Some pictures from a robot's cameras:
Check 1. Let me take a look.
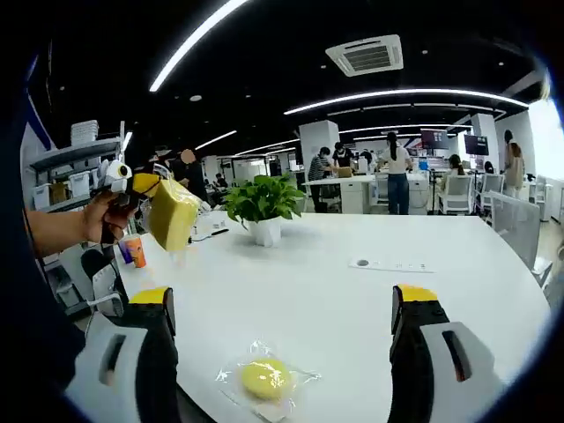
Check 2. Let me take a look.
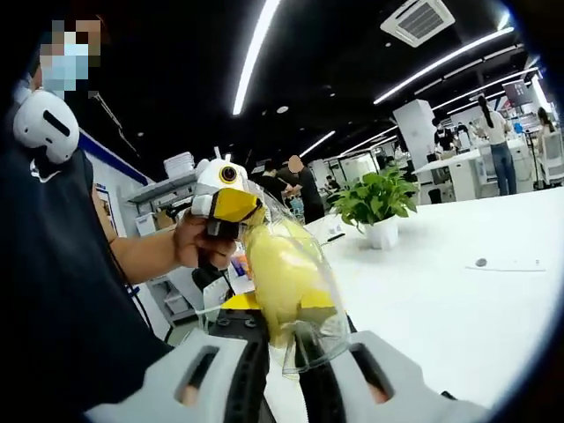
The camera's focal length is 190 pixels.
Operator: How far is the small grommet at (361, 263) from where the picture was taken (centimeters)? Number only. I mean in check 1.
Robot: 55.6
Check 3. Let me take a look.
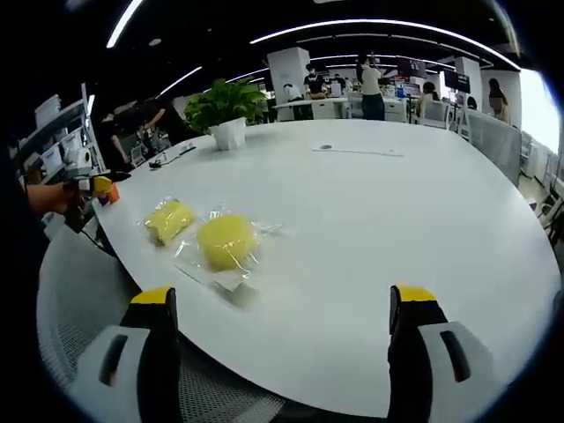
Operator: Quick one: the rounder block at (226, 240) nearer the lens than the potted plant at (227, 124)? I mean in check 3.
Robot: yep
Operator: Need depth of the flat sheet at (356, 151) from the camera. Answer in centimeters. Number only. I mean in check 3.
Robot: 50.8
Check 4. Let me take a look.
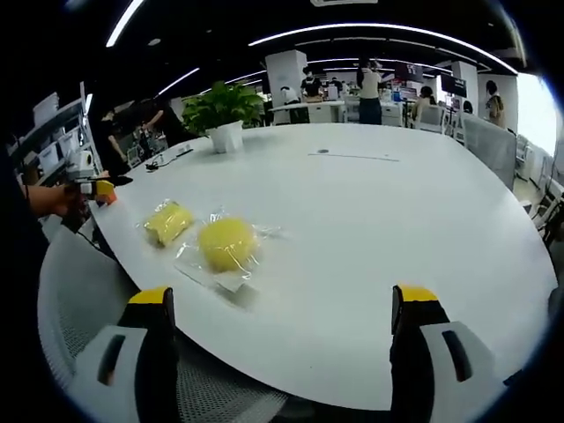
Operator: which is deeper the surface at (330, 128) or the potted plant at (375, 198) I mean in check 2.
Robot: surface at (330, 128)
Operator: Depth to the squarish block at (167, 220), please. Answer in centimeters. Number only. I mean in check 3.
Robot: 30.3
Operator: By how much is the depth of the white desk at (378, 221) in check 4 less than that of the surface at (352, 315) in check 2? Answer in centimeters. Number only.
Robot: 12.5
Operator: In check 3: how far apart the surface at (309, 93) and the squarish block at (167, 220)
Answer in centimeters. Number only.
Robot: 413.3
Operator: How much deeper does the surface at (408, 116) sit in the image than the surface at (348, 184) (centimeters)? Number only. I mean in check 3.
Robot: 203.7
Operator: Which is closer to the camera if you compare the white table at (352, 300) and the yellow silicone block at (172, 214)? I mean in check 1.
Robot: yellow silicone block
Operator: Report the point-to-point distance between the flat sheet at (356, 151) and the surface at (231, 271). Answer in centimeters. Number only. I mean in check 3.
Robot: 47.7
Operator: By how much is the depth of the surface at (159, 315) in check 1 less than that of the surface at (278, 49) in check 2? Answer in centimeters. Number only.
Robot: 159.8
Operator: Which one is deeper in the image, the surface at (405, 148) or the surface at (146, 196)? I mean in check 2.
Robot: surface at (405, 148)
